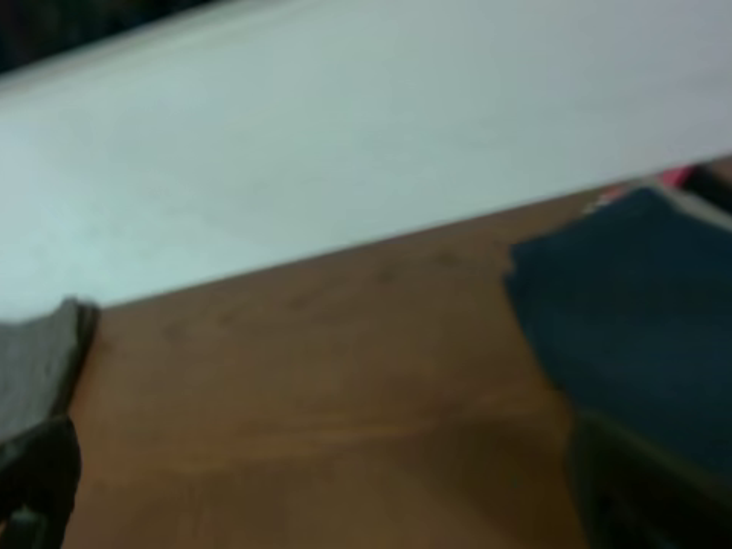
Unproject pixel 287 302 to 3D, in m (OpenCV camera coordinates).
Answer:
(-0.115, 0.041, 0.711)

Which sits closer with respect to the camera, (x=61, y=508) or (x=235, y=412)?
(x=61, y=508)

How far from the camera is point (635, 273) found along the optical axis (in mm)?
573

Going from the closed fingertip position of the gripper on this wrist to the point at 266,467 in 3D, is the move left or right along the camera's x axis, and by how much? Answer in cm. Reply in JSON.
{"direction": "left", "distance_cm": 9.7}

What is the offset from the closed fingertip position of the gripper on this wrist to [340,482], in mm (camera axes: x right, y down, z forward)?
(-16, 172, 396)

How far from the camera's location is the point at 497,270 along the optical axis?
674mm

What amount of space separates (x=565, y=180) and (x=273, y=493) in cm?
57.7

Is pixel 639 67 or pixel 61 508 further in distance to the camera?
pixel 639 67

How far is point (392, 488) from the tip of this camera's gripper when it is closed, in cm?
42.1

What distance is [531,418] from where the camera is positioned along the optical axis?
19.89 inches

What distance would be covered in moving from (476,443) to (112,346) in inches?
21.46

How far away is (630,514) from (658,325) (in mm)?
516

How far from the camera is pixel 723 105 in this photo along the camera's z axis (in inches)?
27.49

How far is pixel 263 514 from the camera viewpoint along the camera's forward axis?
0.48 meters

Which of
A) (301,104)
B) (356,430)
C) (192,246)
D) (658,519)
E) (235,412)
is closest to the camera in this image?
(658,519)

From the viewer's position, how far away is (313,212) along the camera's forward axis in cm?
72.5

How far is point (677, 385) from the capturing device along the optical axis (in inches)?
19.01

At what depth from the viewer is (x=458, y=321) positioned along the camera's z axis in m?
0.62

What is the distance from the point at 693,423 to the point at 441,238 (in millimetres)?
387

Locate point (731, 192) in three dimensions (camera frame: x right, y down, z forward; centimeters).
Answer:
(41.9, -9.4, 60.9)

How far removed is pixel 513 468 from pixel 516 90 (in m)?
0.45

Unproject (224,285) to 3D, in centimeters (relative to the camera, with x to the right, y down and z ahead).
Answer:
(-22.7, 1.8, 77.6)

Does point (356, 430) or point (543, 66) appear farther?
point (543, 66)

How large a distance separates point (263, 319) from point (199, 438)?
0.19m

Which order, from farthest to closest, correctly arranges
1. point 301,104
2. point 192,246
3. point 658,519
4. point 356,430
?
point 192,246 → point 301,104 → point 356,430 → point 658,519

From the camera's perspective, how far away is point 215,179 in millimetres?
673

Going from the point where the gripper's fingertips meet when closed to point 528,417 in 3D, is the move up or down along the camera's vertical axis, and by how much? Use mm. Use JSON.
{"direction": "down", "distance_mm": 106}
